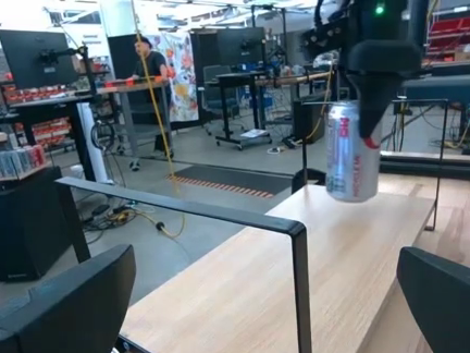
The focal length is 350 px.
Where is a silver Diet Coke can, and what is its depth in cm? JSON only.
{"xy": [353, 153], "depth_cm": 42.8}
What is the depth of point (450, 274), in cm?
8.6
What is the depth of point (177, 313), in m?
0.313
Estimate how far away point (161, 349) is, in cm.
27.4
